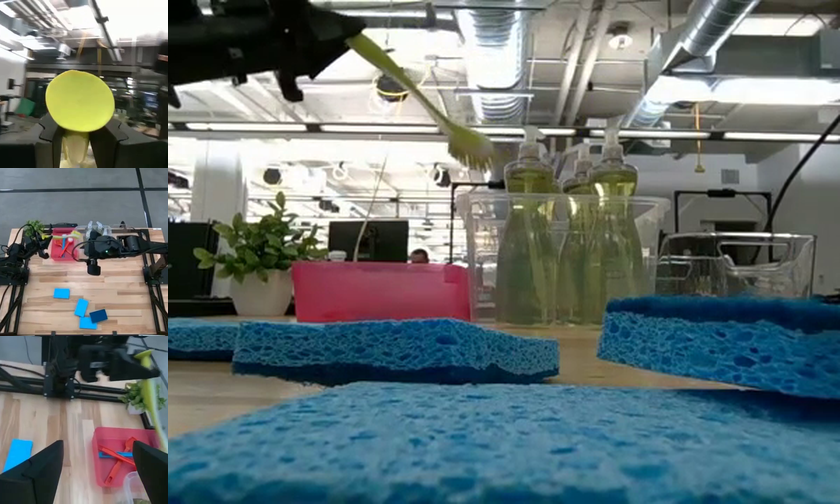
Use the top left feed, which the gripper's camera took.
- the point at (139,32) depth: 12.7 ft
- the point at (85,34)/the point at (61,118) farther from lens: The point at (85,34)
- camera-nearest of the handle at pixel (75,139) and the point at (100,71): The handle at pixel (75,139)
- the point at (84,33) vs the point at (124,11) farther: The point at (84,33)
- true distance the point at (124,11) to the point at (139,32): 3.0 ft
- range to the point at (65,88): 0.2 ft
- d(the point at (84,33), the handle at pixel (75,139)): 14.4 ft
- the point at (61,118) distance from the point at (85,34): 14.6 ft
